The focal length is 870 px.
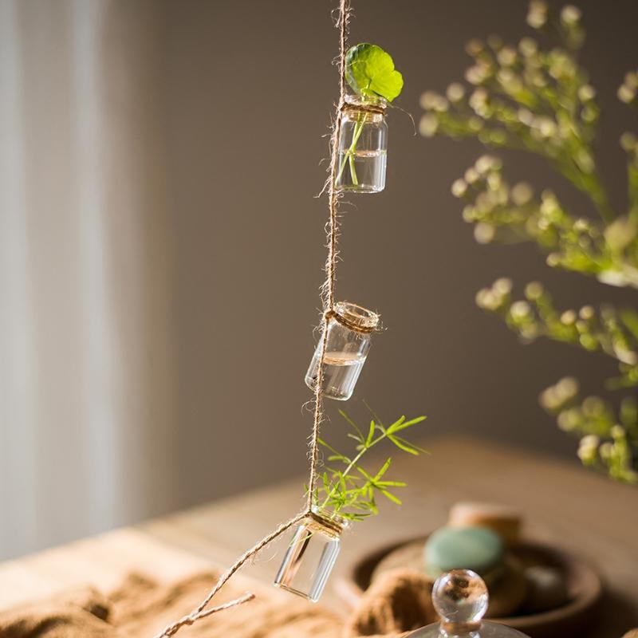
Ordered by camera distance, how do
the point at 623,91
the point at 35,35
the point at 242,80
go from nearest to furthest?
the point at 623,91 < the point at 35,35 < the point at 242,80

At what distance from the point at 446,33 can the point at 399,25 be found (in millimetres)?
119

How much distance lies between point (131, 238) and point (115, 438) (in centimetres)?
45

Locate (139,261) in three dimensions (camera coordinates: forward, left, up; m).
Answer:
(1.94, 0.40, 0.13)

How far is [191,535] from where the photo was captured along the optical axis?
39.9 inches

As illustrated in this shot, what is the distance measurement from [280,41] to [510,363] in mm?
990

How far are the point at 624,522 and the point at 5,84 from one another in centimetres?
133

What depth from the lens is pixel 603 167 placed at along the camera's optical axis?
2.15m

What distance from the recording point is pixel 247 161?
80.7 inches

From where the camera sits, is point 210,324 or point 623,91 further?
point 210,324

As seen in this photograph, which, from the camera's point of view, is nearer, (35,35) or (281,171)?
(35,35)

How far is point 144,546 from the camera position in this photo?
974 mm

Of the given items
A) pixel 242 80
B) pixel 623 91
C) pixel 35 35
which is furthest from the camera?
pixel 242 80

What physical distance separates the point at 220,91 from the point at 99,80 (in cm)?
30

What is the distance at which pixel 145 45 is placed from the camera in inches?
74.7

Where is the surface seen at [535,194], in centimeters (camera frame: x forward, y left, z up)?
(218, -54, 31)

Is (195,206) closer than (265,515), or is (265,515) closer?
(265,515)

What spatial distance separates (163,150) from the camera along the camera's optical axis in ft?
6.41

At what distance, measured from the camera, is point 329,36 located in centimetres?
207

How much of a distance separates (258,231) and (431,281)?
0.46 metres

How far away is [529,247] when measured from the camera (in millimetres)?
2195

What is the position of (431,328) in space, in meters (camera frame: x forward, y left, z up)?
(2.25, -0.29, -0.03)

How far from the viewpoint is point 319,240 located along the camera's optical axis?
6.98 ft
